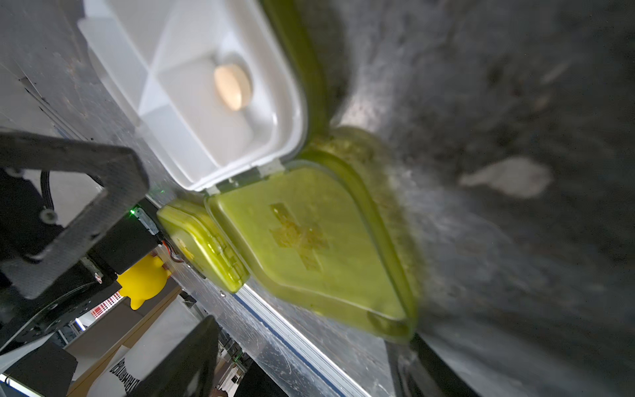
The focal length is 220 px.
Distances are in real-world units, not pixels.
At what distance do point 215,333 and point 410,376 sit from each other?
0.238 ft

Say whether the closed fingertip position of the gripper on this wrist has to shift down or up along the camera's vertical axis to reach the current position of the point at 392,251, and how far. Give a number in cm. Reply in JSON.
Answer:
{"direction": "up", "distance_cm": 3.4}

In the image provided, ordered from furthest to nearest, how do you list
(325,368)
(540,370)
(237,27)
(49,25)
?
(325,368)
(49,25)
(540,370)
(237,27)

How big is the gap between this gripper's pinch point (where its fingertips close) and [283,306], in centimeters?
10.3

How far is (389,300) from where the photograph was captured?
0.273 ft

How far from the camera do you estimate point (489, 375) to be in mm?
83

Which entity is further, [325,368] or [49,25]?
[325,368]

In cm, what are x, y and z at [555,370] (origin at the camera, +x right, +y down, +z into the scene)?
(7.3, 4.6, 6.5)

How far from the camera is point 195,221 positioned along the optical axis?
0.493ft

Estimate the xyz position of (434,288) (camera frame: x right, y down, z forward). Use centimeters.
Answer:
(4.4, 2.9, 7.5)

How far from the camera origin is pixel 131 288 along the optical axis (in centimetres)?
56.2

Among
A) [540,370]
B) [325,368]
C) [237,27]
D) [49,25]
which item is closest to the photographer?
[237,27]

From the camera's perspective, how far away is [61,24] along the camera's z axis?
138mm

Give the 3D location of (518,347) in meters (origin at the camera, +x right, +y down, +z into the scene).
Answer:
(0.065, 0.043, 0.068)

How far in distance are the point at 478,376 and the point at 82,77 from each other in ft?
0.978

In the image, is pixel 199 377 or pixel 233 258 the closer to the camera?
pixel 199 377

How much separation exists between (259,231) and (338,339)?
0.329 ft

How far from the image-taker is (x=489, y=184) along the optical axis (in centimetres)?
4.9

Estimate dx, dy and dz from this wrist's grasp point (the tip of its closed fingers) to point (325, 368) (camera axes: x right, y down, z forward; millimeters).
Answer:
(19, 108, 128)

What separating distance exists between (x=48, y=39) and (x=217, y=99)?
22.6cm

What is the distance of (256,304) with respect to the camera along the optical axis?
24.6 centimetres

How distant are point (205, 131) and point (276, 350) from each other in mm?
349

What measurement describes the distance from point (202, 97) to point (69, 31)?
0.159 m

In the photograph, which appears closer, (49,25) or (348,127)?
(348,127)

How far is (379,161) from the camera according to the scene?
0.201 ft

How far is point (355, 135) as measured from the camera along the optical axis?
6.1 centimetres

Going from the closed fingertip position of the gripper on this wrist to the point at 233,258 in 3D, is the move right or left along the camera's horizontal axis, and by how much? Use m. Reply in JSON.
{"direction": "left", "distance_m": 0.053}
